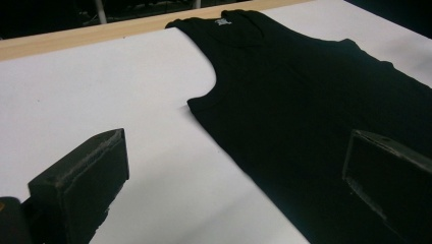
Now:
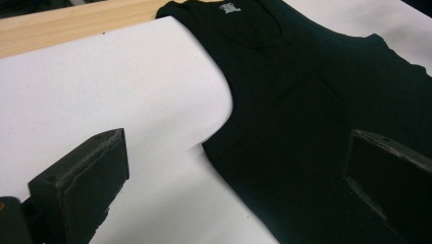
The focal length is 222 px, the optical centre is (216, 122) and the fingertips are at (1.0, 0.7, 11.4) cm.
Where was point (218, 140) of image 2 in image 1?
[201, 101]
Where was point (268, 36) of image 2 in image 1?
[251, 39]
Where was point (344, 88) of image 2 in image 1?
[313, 75]
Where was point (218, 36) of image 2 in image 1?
[210, 39]
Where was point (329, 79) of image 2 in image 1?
[300, 68]
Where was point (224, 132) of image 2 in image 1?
[207, 97]
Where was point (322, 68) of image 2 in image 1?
[295, 61]
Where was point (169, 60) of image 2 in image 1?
[170, 54]
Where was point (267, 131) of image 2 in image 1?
[241, 99]
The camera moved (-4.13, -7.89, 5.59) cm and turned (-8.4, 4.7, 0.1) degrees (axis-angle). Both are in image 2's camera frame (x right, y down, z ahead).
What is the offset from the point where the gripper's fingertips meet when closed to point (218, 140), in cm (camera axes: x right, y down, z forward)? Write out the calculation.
Same point in image 1: (201, 101)
Lens distortion: small
Without the rotation = (201, 101) rotated by (8.4, -4.7, -0.1) degrees = (182, 67)
Disparity in y = 67 - 140 = -73 px
Pixels from centre = 67 - 122 = -55 px
Depth = (focal length * move down - pixels from centre * move ahead) / disparity = (222 * (-7.89) - (-55) * 5.59) / (-73) = (-1751.58 - (-307.45)) / (-73) = -1444.13 / (-73) = 19.8 cm
Right of the camera = (x - centre x) * depth / focal length = (218 - 216) * 19.8 / 222 = 0.2 cm
Down from the camera = (y - centre y) * depth / focal length = (140 - 122) * 19.8 / 222 = 1.6 cm
Offset = (right, down, depth) - fingertips = (0.2, 1.6, 19.8) - (1.0, 0.7, 11.4) = (-0.8, 0.9, 8.4) cm
Would the fingertips close on that exact spot? no
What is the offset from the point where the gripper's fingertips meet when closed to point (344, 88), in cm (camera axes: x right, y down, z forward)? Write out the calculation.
Same point in image 1: (313, 75)
Lens distortion: small
Without the rotation = (313, 75) rotated by (8.4, -4.7, -0.1) degrees = (295, 42)
Disparity in x = 295 - 344 = -49 px
Pixels from centre = 295 - 216 = 79 px
Depth = (focal length * move right - pixels from centre * move ahead) / disparity = (222 * (-4.13) - 79 * 5.59) / (-49) = (-916.86 - 441.61) / (-49) = -1358.47 / (-49) = 27.7 cm
Right of the camera ~ 16.2 cm
Down from the camera ~ -4.2 cm
Offset = (right, down, depth) - fingertips = (16.2, -4.2, 27.7) - (1.0, 0.7, 11.4) = (15.2, -4.9, 16.3) cm
Would the fingertips close on that exact spot? no
